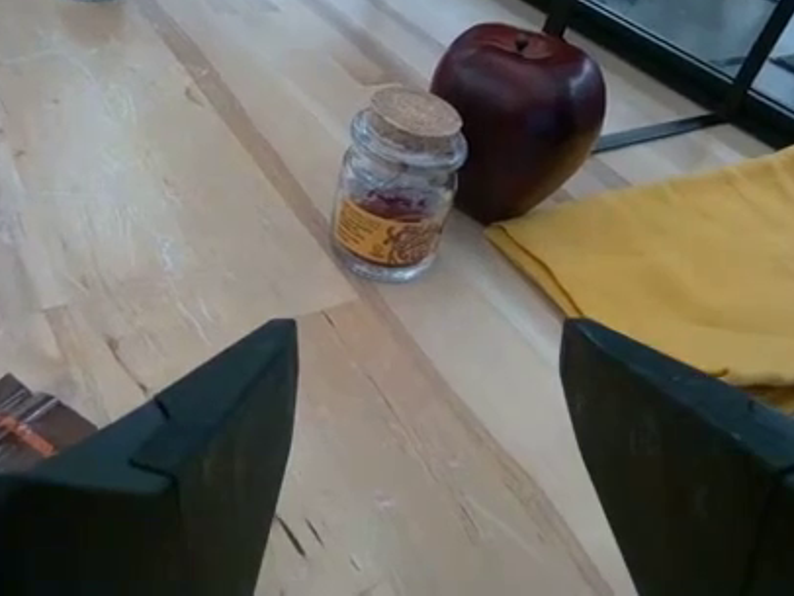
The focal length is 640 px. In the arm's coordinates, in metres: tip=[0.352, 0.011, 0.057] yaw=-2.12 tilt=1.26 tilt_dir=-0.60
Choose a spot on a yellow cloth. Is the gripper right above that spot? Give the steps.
Yellow cloth: pixel (761, 270)
Going straight down, the gripper lands at: (376, 548)
Gap right in the picture ≈ 0.167 m
Gap up in the picture ≈ 0.130 m
Picture right, in the arm's axes = (cos(yaw), sin(yaw)) = (cos(-2.12), sin(-2.12)) = (-0.522, -0.853)
Picture up, in the arm's axes = (-sin(yaw), cos(yaw)) = (0.853, -0.522)
Move = gap right × picture right + gap up × picture up = 0.167 × (-0.522, -0.853) + 0.130 × (0.853, -0.522) = (0.024, -0.210) m
New position = tip + move = (0.352, 0.011) + (0.024, -0.210) = (0.376, -0.199) m
Distance to move = √(0.024² + (-0.210)²) = 0.211 m
Lined up (within 0.02 m)? 0.211 ≥ 0.02, so no
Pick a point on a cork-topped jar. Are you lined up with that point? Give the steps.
Cork-topped jar: pixel (396, 182)
Going straight down, the gripper lands at: (376, 548)
Gap right in the picture ≈ 0.000 m
Gap up in the picture ≈ 0.098 m
Picture right, in the arm's axes = (cos(yaw), sin(yaw)) = (cos(-2.12), sin(-2.12)) = (-0.522, -0.853)
Picture up, in the arm's axes = (-sin(yaw), cos(yaw)) = (0.853, -0.522)
Move = gap right × picture right + gap up × picture up = 0.000 × (-0.522, -0.853) + 0.098 × (0.853, -0.522) = (0.084, -0.051) m
New position = tip + move = (0.352, 0.011) + (0.084, -0.051) = (0.436, -0.040) m
Distance to move = √(0.084² + (-0.051)²) = 0.098 m
Lined up (within 0.02 m)? 0.098 ≥ 0.02, so no
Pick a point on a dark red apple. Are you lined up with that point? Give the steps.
Dark red apple: pixel (530, 92)
Going straight down, the gripper lands at: (376, 548)
Gap right in the picture ≈ 0.044 m
Gap up in the picture ≈ 0.133 m
Picture right, in the arm's axes = (cos(yaw), sin(yaw)) = (cos(-2.12), sin(-2.12)) = (-0.522, -0.853)
Picture up, in the arm's axes = (-sin(yaw), cos(yaw)) = (0.853, -0.522)
Move = gap right × picture right + gap up × picture up = 0.044 × (-0.522, -0.853) + 0.133 × (0.853, -0.522) = (0.090, -0.107) m
New position = tip + move = (0.352, 0.011) + (0.090, -0.107) = (0.442, -0.096) m
Distance to move = √(0.090² + (-0.107)²) = 0.140 m
Lined up (within 0.02 m)? 0.140 ≥ 0.02, so no
